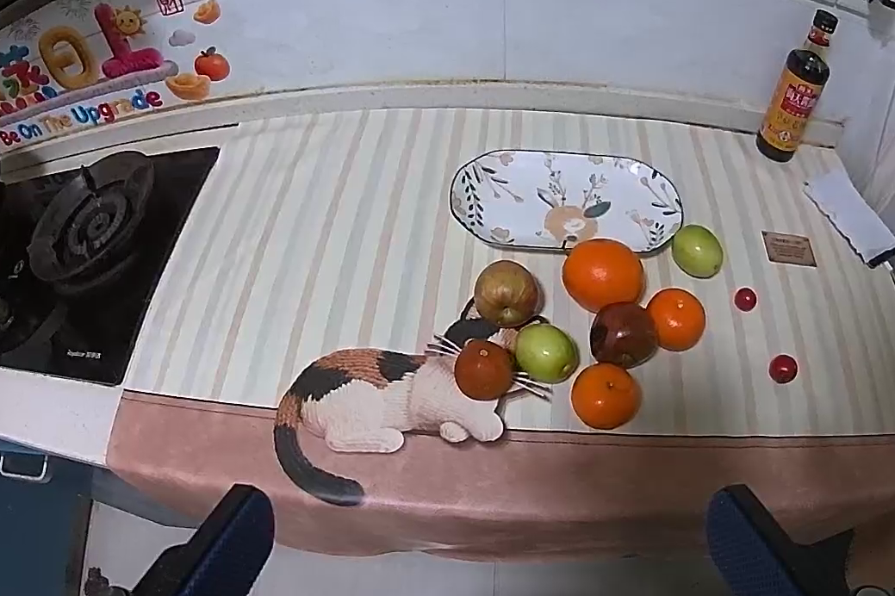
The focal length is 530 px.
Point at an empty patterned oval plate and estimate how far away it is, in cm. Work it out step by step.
Pixel: (502, 187)
Opposite edges: (448, 197), (684, 207)
Apparent span = sqrt((684 - 448)^2 + (207 - 197)^2) = 236 px
Actual span: about 28.4 cm
Distance from the camera = focal length * actual span / apparent span = 530 * 28.4 / 236 = 63.8 cm
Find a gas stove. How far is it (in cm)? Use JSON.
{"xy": [54, 257], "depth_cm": 58.6}
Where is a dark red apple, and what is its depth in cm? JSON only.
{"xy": [622, 333], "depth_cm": 47.6}
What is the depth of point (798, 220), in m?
0.618
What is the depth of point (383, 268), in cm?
58.9
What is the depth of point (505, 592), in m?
1.098
